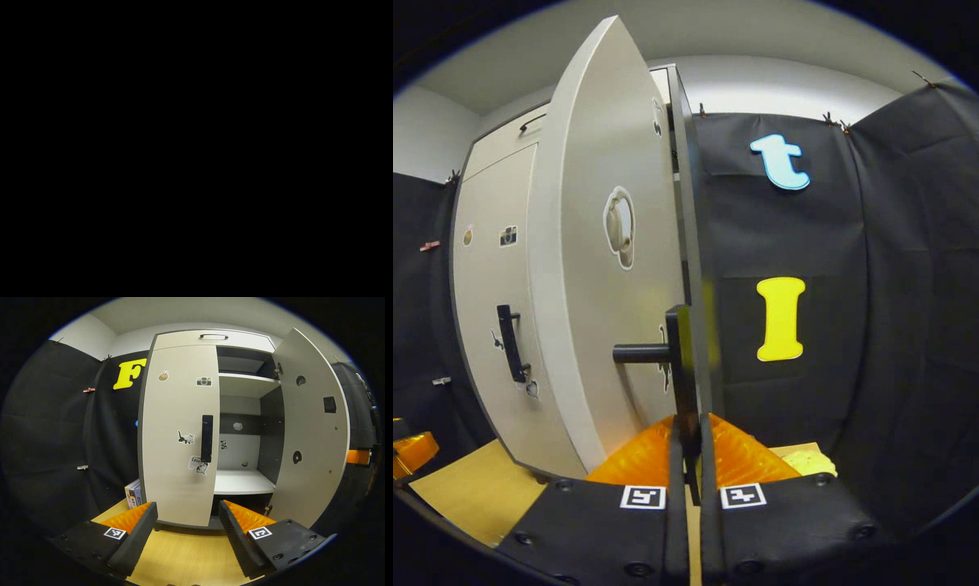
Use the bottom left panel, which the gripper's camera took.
[request] please estimate depth for the surface at <137, 413>
1: 32.5 in
2: 69.5 in
3: 7.1 in
4: 15.2 in
[reply] 1
[request] Depth reading at the black bar handle @ <206, 438>?
1: 13.9 in
2: 7.9 in
[reply] 1
[request] Could you estimate how far the surface at <117, 357> is from the camera?
1: 15.9 in
2: 30.8 in
[reply] 2
[request] How far off is the surface at <249, 472> from whoever took this picture?
1: 39.5 in
2: 24.0 in
3: 64.9 in
[reply] 2
[request] The surface at <133, 411> is how far from the camera?
1: 32.6 in
2: 21.6 in
3: 14.4 in
[reply] 1
[request] depth from camera for the surface at <193, 515>
1: 29.8 in
2: 16.5 in
[reply] 2
